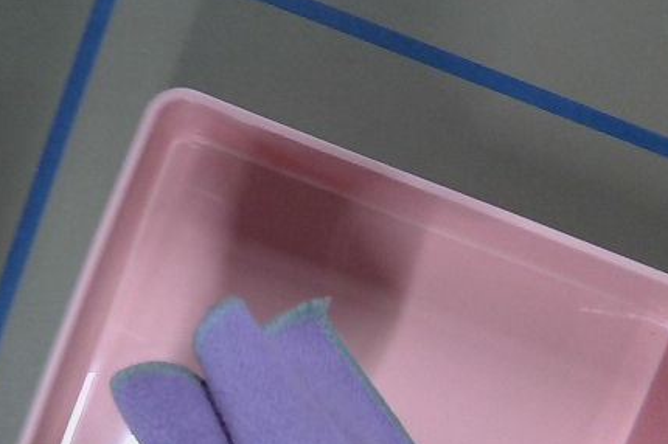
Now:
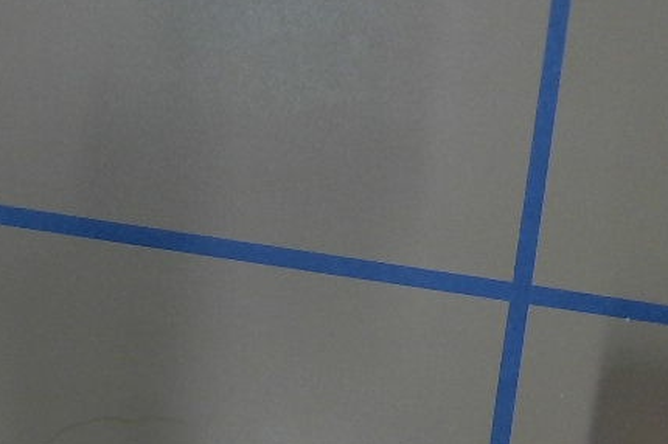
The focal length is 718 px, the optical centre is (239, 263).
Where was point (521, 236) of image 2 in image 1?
out of view
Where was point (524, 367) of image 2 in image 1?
[115, 12]
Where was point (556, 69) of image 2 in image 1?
out of view
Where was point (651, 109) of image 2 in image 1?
out of view
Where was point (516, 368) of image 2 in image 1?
[107, 12]
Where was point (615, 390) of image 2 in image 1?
[200, 54]
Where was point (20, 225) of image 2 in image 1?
out of view
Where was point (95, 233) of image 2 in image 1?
out of view
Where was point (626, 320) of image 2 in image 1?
out of view
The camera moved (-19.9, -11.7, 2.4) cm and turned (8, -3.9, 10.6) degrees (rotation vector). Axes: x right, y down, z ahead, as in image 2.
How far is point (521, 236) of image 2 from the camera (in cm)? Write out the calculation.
In image 1: out of view, so can't triangulate
Estimated depth ~ 36.3 cm
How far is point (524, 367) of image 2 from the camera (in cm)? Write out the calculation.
In image 1: (115, 12)
Lens distortion: small
With the camera's turn undone = (115, 12) rotated by (-8, 3.9, -10.6) degrees = (135, 143)
Disparity in x = 135 - 524 = -389 px
Pixels from centre = 135 - 239 = -104 px
Depth = (focal length * move right - pixels from centre * move ahead) / disparity = (718 * (-19.9) - (-104) * 2.4) / (-389) = (-14288.2 - (-249.6)) / (-389) = -14038.6 / (-389) = 36.1 cm
